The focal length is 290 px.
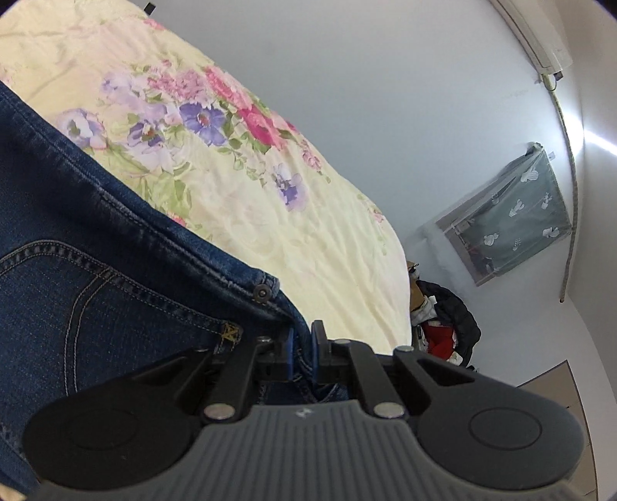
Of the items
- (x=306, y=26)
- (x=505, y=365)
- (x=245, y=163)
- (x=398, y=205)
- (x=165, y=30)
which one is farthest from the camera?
(x=505, y=365)

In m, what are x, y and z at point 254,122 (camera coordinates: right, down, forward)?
(-0.102, -0.276, 0.527)

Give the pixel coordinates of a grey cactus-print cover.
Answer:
[513,220]

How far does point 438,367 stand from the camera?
0.250 feet

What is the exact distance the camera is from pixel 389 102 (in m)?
1.43

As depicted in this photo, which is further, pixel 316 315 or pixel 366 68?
pixel 366 68

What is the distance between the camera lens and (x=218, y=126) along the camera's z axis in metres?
0.42

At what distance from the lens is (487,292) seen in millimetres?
2133

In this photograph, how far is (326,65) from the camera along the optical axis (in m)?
1.35

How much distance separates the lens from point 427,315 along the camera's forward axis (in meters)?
1.87

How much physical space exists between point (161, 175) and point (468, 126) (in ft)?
5.85

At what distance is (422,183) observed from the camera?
1.72 metres

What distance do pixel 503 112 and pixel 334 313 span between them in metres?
1.81

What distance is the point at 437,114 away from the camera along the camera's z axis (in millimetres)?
1428

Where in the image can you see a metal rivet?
(263, 291)

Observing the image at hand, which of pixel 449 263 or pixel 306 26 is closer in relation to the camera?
pixel 306 26

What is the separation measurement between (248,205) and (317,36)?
57.71 inches

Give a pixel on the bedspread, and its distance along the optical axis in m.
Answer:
(270, 216), 0.398 m

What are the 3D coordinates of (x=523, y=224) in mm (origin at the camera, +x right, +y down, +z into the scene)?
(1652, -268, 1726)

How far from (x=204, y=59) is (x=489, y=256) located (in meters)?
2.24

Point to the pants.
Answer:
[96,278]
